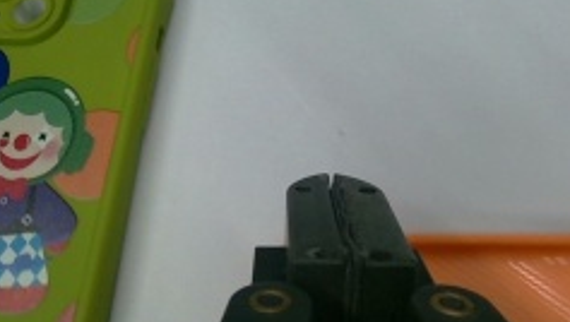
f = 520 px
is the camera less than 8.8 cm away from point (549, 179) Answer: no
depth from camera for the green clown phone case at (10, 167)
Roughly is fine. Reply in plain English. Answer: Somewhere near 16 cm.
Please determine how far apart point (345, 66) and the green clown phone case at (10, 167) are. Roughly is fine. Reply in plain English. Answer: roughly 11 cm
